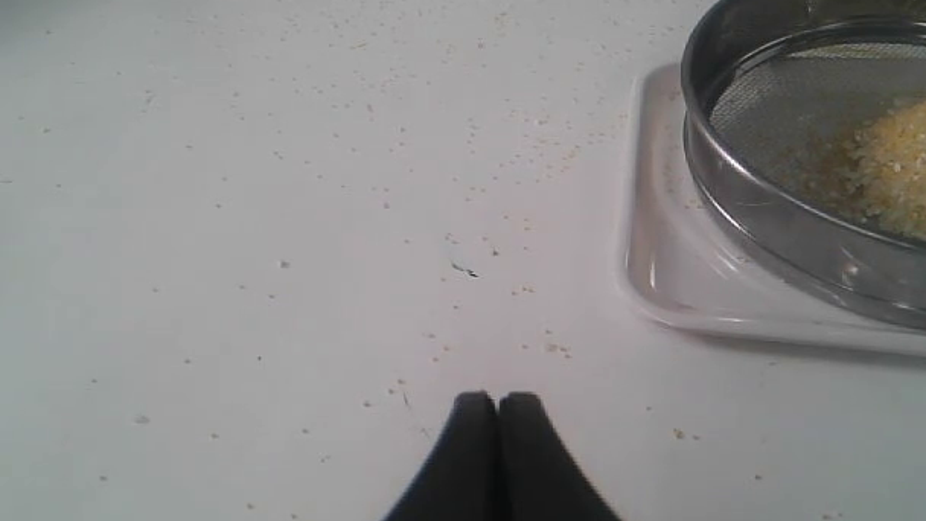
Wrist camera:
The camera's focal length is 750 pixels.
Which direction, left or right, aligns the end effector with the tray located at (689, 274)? right
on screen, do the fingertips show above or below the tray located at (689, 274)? below
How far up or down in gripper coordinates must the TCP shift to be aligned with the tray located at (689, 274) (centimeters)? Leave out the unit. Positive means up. -4.9
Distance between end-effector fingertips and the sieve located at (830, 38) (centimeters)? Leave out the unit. 36.7
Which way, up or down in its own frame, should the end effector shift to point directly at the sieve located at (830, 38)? up
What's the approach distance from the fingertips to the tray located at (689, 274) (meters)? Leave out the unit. 0.191
